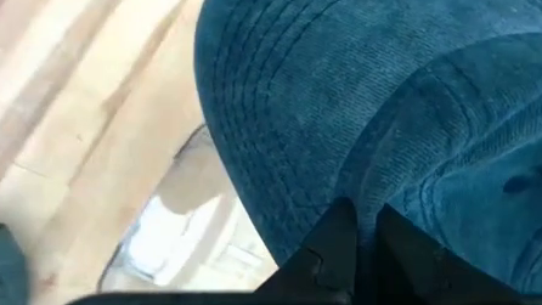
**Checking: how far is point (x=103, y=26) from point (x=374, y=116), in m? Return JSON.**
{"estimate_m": 0.35}

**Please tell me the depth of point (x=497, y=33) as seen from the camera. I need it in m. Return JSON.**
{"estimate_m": 0.11}

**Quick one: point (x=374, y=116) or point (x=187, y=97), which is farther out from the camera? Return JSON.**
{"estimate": "point (x=187, y=97)"}

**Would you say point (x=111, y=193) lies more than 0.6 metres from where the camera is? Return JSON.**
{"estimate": false}

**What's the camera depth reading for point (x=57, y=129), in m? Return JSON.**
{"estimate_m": 0.37}

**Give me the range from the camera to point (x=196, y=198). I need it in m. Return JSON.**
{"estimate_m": 0.41}

